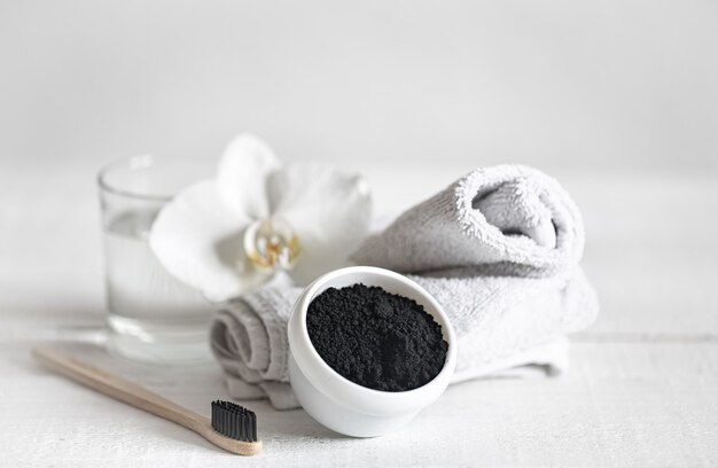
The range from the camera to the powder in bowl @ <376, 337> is 67.9 centimetres.
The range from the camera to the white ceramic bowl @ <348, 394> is 66.3 centimetres.
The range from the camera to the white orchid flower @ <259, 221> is 78.3 centimetres.
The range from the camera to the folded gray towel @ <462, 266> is 73.6 centimetres.
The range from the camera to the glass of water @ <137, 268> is 76.7 centimetres.
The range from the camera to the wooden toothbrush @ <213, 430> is 69.2 centimetres.
